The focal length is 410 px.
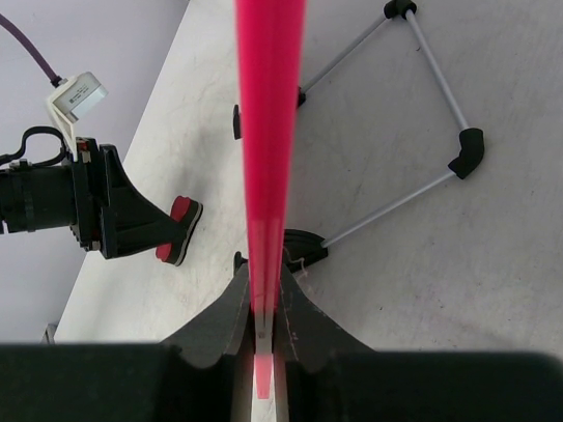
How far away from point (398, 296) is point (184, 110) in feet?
1.510

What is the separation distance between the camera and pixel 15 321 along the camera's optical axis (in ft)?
2.372

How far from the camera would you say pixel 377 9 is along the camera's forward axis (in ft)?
0.993

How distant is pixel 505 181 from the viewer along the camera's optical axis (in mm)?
187

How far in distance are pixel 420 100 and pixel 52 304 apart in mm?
773

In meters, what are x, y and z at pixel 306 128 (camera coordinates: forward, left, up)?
(0.322, -0.019, 0.065)

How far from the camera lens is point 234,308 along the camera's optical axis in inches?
3.97

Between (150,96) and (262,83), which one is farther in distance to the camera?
(150,96)

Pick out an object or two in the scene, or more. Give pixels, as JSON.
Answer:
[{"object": "thin wire stand", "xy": [439, 76]}]

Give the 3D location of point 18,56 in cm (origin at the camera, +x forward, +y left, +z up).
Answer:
(67.3, 44.6, 26.2)

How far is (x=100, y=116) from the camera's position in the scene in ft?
2.479

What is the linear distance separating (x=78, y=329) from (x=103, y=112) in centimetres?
40.0

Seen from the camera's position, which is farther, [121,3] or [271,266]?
[121,3]

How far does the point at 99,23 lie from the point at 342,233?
2.325 ft

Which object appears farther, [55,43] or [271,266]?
[55,43]

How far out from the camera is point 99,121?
756 mm

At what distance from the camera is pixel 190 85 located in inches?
23.48

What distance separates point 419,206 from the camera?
0.217 meters
